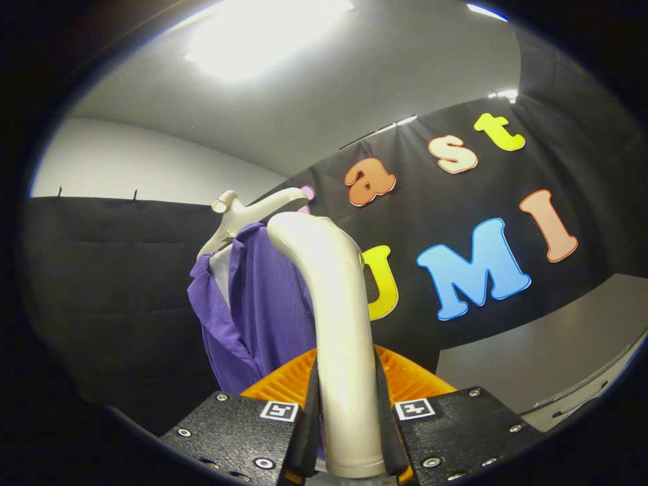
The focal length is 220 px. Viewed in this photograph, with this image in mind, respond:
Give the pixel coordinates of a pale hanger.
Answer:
(248, 216)

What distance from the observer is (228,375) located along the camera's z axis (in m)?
0.364

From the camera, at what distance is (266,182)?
276.5 cm

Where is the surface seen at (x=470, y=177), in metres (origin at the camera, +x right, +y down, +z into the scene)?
(0.555, -0.302, 0.686)

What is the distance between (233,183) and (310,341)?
2.324 m

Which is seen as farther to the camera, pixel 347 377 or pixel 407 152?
pixel 407 152

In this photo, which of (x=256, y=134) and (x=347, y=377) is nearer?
(x=347, y=377)

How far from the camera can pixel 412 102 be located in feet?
6.550

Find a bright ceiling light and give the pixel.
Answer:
(258, 40)

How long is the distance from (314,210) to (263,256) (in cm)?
71.2

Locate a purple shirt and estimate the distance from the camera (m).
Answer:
[258,304], 0.331 m

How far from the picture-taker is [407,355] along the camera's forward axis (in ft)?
2.209

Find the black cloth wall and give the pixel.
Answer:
(109,283)

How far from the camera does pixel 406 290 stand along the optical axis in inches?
29.32

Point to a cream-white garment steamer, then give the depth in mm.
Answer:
[339,317], 112 mm

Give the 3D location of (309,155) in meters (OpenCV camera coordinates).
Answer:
(-0.224, -1.388, 2.851)

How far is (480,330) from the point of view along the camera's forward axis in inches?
21.85

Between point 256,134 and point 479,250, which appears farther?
point 256,134

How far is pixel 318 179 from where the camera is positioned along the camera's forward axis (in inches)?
42.00

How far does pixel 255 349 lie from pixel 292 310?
11.4cm

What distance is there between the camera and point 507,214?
0.582 meters

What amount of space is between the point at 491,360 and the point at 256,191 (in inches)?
104.32
